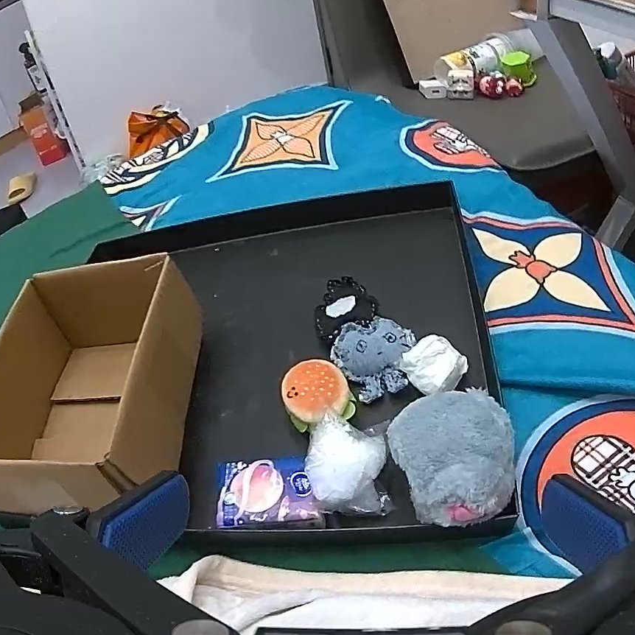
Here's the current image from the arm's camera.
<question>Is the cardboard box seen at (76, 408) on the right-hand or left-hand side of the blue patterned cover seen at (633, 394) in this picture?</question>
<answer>Left.</answer>
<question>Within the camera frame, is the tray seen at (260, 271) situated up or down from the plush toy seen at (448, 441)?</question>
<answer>Up.</answer>
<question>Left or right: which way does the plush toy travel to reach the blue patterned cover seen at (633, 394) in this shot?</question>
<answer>Right.</answer>
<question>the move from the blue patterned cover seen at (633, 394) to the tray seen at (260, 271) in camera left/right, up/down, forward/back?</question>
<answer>11.8 inches left, 4.2 inches up, 5.9 inches forward.</answer>
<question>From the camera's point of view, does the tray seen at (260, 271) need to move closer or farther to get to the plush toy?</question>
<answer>Closer.</answer>
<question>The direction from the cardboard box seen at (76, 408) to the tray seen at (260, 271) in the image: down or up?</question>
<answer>Up.</answer>
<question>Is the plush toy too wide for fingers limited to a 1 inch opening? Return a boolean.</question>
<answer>True</answer>
